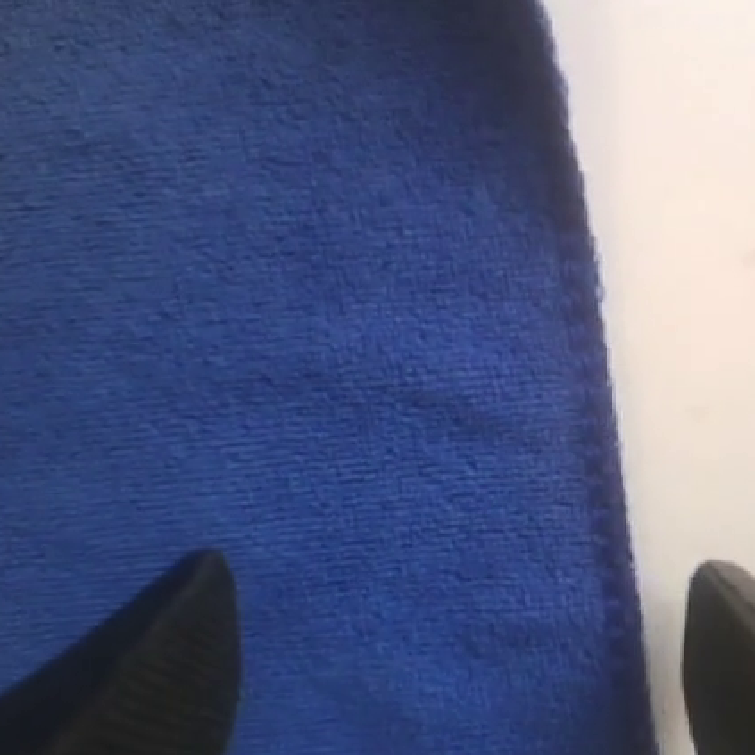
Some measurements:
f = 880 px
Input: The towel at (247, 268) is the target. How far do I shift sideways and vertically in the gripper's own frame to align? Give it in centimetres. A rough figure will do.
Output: 3cm left and 4cm up.
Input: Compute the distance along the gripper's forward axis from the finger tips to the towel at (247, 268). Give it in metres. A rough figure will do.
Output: 0.03m.
